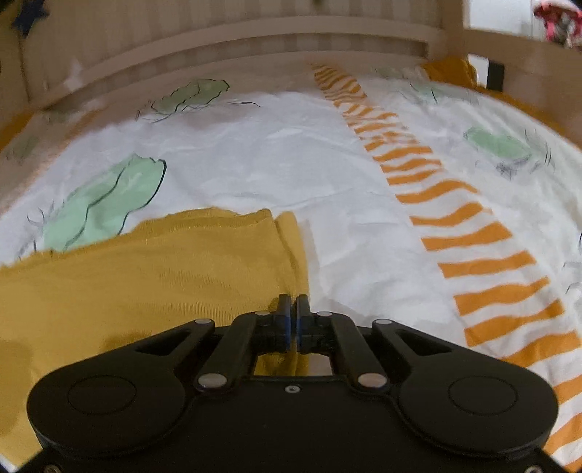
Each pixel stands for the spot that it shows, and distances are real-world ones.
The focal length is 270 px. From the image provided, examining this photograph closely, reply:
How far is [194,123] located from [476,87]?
851 mm

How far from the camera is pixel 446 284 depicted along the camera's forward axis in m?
0.163

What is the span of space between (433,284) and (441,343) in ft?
0.351

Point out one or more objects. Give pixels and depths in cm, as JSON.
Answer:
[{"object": "wooden bed rail", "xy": [225, 32], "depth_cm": 71.3}]

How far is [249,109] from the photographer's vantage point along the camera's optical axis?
0.524 metres

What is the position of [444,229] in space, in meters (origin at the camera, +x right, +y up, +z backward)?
(0.127, 0.008, -0.206)

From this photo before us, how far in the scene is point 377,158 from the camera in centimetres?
30.6

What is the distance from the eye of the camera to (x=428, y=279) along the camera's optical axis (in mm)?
169

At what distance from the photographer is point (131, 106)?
69.6cm

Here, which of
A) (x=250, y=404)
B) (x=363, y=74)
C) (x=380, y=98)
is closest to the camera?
(x=250, y=404)

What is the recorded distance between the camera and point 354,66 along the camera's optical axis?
2.372ft

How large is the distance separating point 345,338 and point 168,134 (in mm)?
523

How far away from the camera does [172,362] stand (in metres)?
0.061

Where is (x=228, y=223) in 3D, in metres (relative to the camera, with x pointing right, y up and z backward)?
(-0.053, 0.013, -0.215)

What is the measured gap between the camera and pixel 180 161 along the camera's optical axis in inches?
13.91

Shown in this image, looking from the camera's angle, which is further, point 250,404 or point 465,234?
point 465,234

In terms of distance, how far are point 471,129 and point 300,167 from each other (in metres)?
0.340

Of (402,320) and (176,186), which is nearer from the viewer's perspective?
(402,320)
